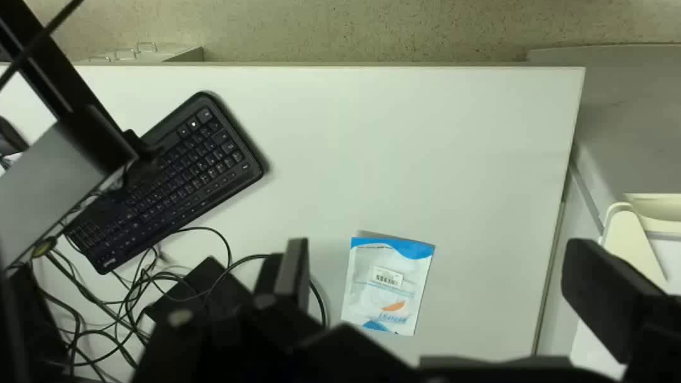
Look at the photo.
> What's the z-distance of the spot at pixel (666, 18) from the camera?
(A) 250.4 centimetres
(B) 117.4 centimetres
B
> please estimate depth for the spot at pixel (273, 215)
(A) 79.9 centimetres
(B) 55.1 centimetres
A
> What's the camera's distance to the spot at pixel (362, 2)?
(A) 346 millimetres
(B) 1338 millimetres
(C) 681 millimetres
B
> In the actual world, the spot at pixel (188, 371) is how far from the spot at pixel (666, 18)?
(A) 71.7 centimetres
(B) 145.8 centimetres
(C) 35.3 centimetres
B
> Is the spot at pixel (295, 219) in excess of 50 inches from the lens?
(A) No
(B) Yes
A
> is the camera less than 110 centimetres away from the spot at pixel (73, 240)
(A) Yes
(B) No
A
